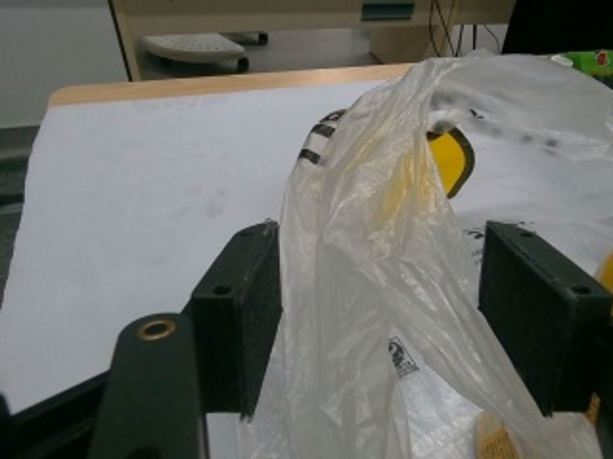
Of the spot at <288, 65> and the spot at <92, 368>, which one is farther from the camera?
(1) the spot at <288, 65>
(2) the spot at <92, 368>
1
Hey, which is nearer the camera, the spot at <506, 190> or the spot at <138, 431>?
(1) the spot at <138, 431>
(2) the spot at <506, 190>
1
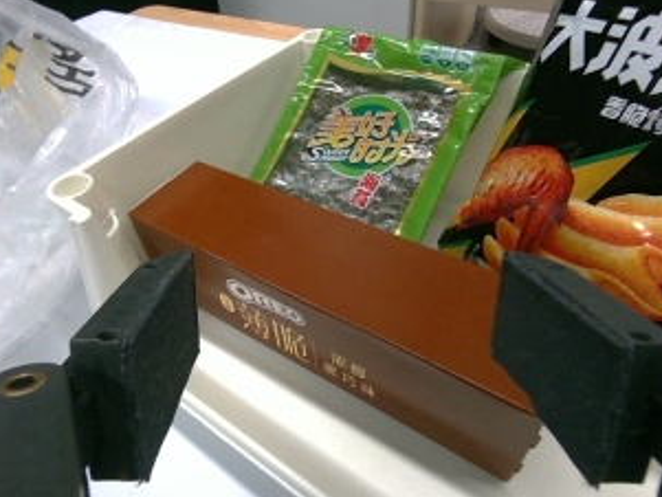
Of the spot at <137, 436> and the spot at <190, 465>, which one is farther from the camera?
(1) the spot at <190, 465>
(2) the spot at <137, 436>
1
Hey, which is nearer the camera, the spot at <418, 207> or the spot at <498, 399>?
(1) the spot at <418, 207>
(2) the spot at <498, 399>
2
